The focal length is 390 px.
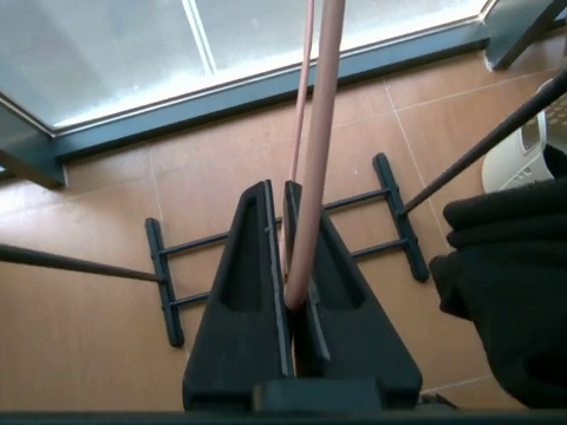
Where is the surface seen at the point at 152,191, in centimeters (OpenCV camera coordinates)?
(-49.6, -7.8, 143.1)

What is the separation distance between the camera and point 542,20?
1328 mm

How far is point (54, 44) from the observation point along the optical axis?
102.4 centimetres

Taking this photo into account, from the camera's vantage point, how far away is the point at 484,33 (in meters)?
1.558

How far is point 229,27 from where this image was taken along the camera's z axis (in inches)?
49.85

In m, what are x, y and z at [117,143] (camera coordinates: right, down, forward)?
(-0.651, -0.271, 1.463)

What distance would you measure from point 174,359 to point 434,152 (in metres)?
1.185

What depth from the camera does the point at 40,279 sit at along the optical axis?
4.436 feet

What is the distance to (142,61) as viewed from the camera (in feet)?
4.110

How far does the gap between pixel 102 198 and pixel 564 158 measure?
164.7 centimetres

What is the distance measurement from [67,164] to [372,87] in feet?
4.076

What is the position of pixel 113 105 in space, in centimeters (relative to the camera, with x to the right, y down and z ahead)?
(-65.1, -41.1, 143.0)

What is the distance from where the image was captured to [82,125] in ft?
4.756

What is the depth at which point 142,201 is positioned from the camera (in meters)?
1.421

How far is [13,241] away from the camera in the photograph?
1.366 meters

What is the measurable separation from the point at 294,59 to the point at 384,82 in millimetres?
363

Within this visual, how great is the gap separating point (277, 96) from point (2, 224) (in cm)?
117.8

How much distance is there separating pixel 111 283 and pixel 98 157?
50.7 cm
